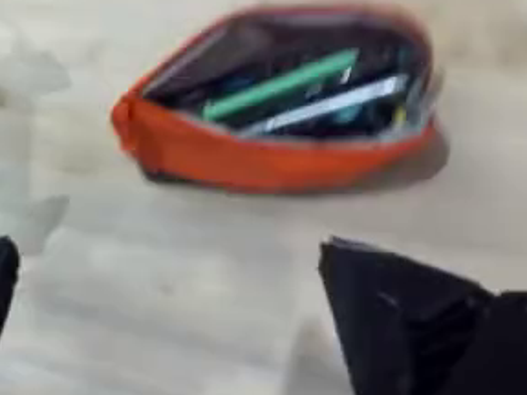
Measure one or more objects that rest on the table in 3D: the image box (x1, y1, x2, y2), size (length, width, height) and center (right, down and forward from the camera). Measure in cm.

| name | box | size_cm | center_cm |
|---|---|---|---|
| orange pencil case | [112, 4, 434, 192] | [19.9, 10.8, 9.8] | [0.7, -5.7, 46.9] |

